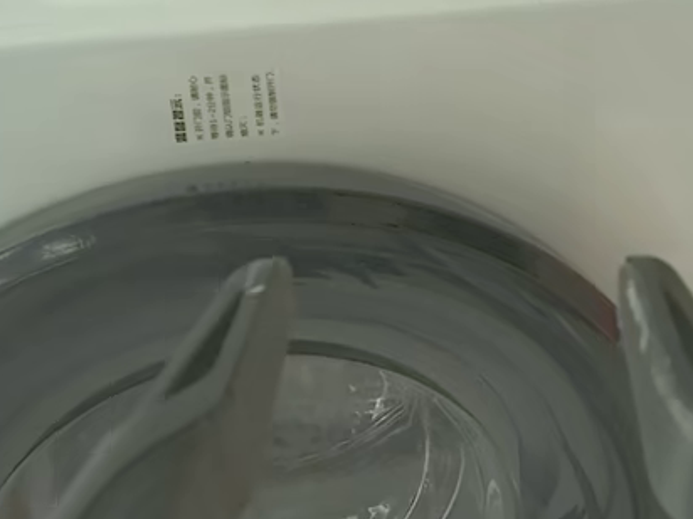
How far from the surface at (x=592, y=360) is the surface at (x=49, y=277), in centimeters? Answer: Best guess: 26.6 cm.
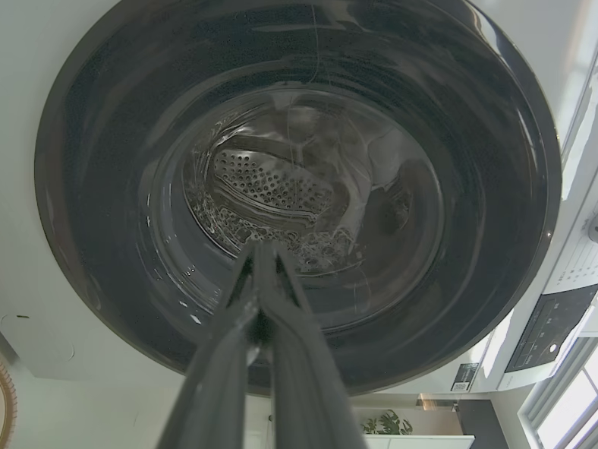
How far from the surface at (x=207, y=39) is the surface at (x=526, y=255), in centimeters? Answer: Best guess: 33.0 cm.
